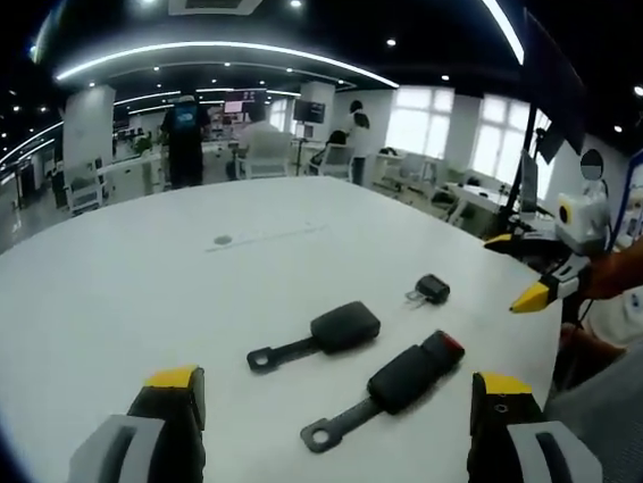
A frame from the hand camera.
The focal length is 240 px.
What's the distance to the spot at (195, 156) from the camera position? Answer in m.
about 2.31 metres
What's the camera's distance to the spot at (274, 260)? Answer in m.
about 0.43 metres
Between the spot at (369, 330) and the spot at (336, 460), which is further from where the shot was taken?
the spot at (369, 330)
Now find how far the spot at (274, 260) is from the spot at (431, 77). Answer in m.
about 5.61 metres
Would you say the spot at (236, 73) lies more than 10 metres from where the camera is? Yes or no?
no
